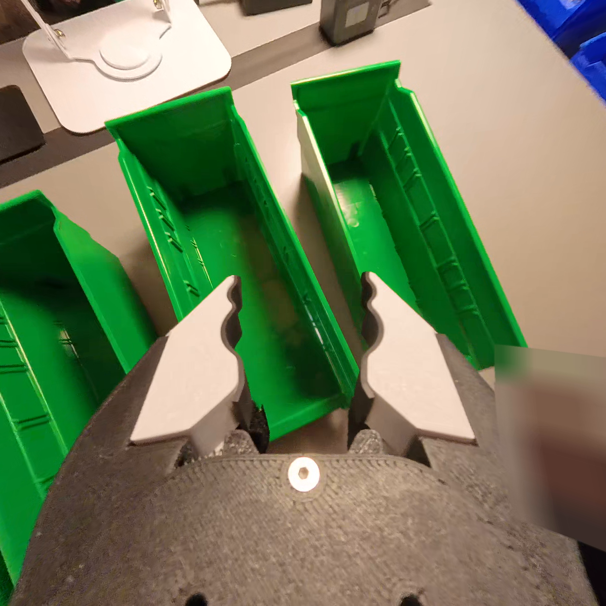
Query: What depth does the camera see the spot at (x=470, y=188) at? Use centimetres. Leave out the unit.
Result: 33.1
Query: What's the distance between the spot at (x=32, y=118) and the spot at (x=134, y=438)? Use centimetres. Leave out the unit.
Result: 45.9
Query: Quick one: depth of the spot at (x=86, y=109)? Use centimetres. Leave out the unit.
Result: 31.2
